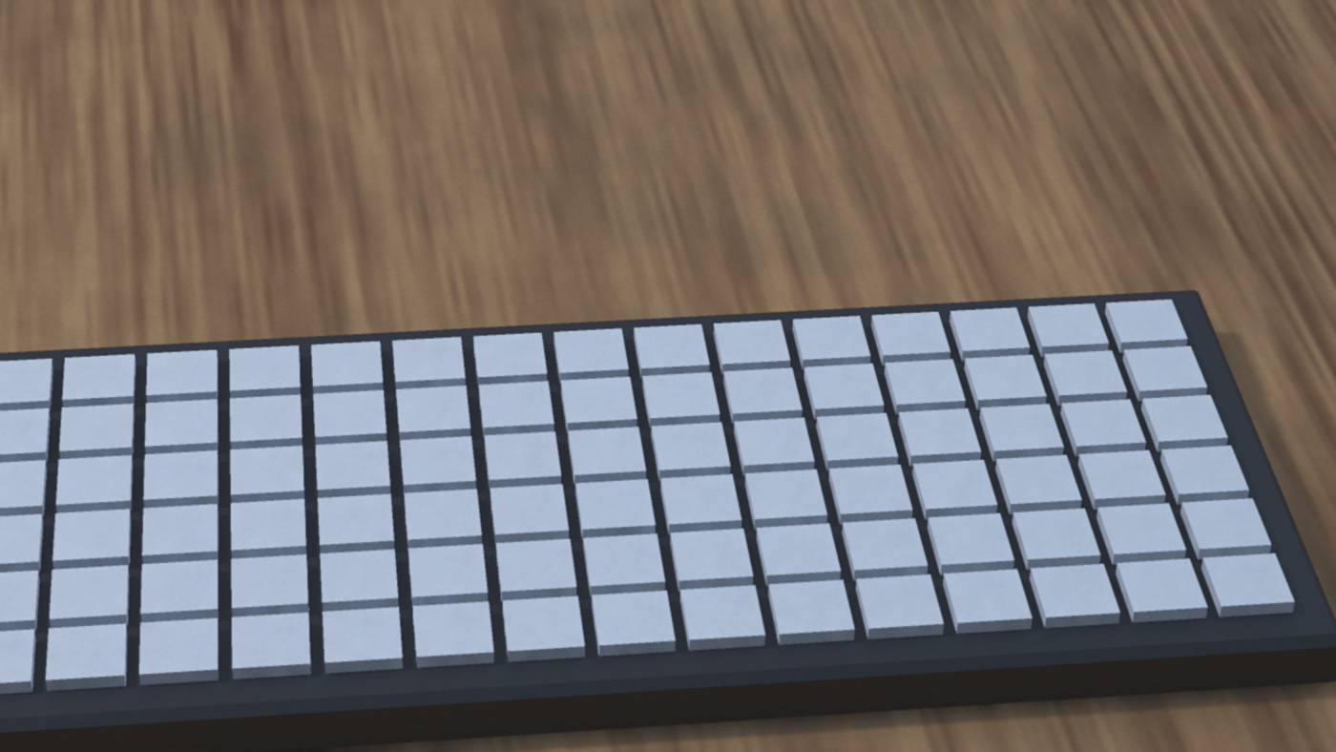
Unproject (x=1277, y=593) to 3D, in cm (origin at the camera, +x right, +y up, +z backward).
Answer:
(13.0, -4.6, -69.0)

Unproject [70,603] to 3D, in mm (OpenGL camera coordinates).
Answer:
(-126, -48, -680)

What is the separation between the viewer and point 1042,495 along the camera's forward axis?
71.5cm

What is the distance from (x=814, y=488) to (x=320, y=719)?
125mm

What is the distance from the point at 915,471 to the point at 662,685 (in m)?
0.087

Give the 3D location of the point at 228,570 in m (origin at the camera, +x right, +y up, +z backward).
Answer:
(-0.095, -0.042, -0.694)

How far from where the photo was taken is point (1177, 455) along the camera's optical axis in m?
0.727

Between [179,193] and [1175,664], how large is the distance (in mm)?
300

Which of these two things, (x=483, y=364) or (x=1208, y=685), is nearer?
(x=1208, y=685)

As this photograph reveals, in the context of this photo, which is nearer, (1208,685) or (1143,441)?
(1208,685)

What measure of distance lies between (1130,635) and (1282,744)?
3.9 centimetres

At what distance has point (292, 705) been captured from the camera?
0.662 m

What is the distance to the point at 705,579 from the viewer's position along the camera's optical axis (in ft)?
2.265

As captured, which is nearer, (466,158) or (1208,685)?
(1208,685)

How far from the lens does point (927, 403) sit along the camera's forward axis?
0.741m

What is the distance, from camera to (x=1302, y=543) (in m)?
0.710

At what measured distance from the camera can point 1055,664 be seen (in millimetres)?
678

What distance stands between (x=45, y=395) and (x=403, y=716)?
131mm

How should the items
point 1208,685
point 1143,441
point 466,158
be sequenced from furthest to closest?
point 466,158, point 1143,441, point 1208,685

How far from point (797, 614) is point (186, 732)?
130mm

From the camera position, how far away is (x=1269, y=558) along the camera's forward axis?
69.9 centimetres

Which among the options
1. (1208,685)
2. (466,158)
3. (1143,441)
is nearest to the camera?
(1208,685)

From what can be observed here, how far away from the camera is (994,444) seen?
729mm
